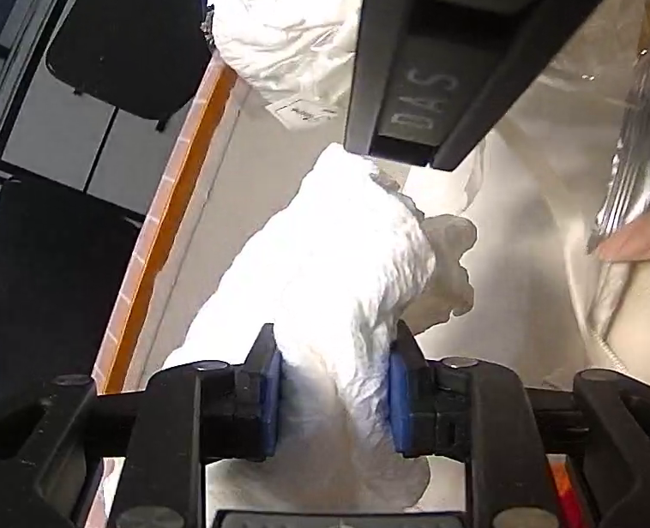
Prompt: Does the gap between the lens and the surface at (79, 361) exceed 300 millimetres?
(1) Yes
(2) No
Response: (1) Yes

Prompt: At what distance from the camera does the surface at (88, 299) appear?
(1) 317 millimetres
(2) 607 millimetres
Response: (2) 607 millimetres

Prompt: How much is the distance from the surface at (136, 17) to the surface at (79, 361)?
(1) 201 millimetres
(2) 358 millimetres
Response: (2) 358 millimetres

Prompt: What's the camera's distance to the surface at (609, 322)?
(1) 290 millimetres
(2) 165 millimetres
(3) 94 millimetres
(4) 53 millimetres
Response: (2) 165 millimetres

